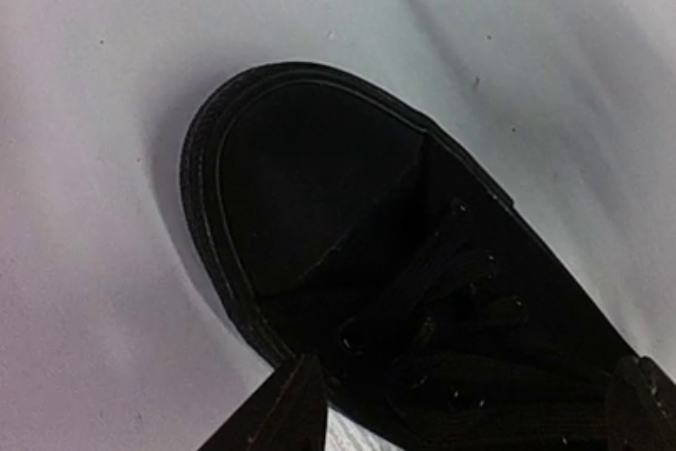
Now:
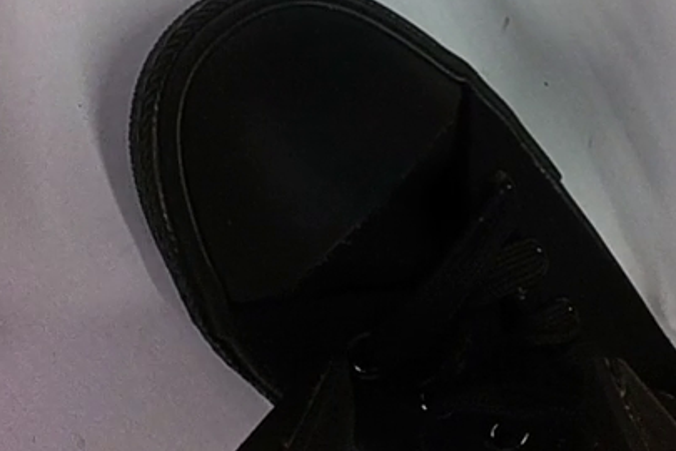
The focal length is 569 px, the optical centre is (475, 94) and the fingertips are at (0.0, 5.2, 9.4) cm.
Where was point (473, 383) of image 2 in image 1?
[431, 355]
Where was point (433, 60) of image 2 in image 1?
[400, 117]
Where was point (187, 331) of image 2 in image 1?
[223, 318]
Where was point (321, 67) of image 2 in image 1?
[313, 127]
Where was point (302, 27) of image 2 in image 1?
[299, 99]
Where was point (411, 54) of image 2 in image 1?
[383, 113]
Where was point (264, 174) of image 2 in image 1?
[276, 201]
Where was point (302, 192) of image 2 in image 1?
[303, 213]
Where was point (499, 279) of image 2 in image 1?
[454, 278]
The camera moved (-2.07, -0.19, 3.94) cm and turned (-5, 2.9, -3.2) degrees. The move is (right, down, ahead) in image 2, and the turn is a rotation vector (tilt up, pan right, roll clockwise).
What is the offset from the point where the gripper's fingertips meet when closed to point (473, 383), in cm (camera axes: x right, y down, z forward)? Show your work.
Same point in image 1: (431, 355)
Lens distortion: large, but it has little effect on this depth
Without the rotation = (431, 355) rotated by (5, -2.9, 3.2) degrees = (391, 295)
Disparity in y = 295 − 383 = -88 px
Pixels from centre = 295 − 94 = 201 px
Depth = (focal length × move down − pixels from centre × move ahead) ÷ disparity = (569 × (-0.19) − 201 × 3.94) ÷ (-88) = (-108.11 − 791.94) ÷ (-88) = -900.05 ÷ (-88) = 10.2 cm
Right of the camera ≈ 0.0 cm
Down from the camera ≈ 5.7 cm
Offset = (right, down, depth) − fingertips = (0.0, 5.7, 10.2) − (0.0, 5.2, 9.4) = (0.0, 0.5, 0.8) cm
Would closing now pinch that exact spot? maybe
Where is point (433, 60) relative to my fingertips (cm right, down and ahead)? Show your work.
Same point in image 1: (400, 117)
Lens distortion: small
Without the rotation = (400, 117) rotated by (5, -2.9, 3.2) degrees = (371, 62)
Disparity in x = 371 − 433 = -62 px
Pixels from centre = 371 − 475 = -104 px
Depth = (focal length × move right − pixels from centre × move ahead) ÷ disparity = (569 × (-2.07) − (-104) × 3.94) ÷ (-62) = (-1177.83 − (-409.76)) ÷ (-62) = -768.07 ÷ (-62) = 12.4 cm
Right of the camera = (x − centre x) × depth ÷ focal length = (433 − 475) × 12.4 ÷ 569 = -0.9 cm
Down from the camera = (y − centre y) × depth ÷ focal length = (60 − 94) × 12.4 ÷ 569 = -0.7 cm
Offset = (right, down, depth) − fingertips = (-0.9, -0.7, 12.4) − (0.0, 5.2, 9.4) = (-0.9, -5.9, 3.0) cm
Would closing now pinch that exact spot? no
